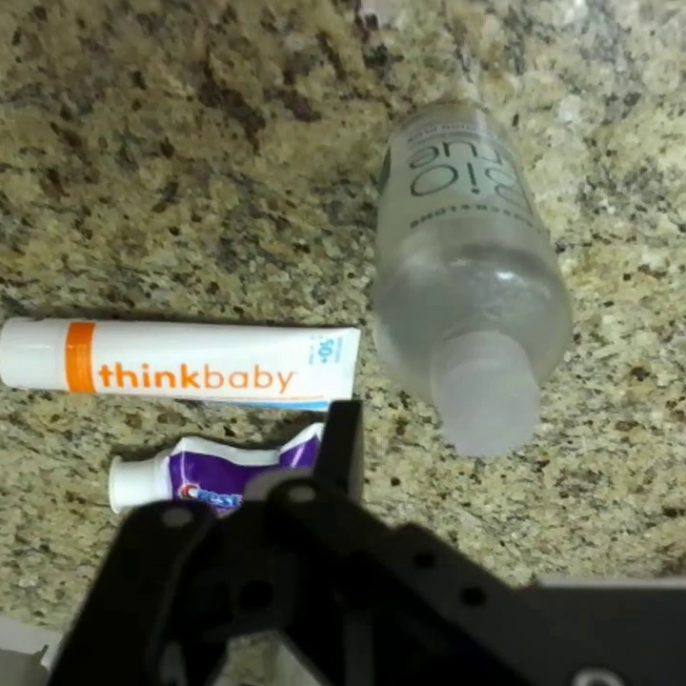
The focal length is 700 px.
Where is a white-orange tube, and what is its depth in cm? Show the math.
Position in the image: (180, 368)
Edges: (177, 398), (179, 322)
Size in pixels = √((179 - 177)² + (398 - 322)²) = 76 px
True size ≈ 3.7 cm
Depth = focal length × true size / size in pixels = 700 × 3.7 / 76 = 34.1 cm
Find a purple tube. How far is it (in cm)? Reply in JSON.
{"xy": [211, 474], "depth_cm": 37.8}
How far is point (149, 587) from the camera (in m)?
0.092
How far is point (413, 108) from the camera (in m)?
0.284
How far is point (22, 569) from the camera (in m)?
0.451
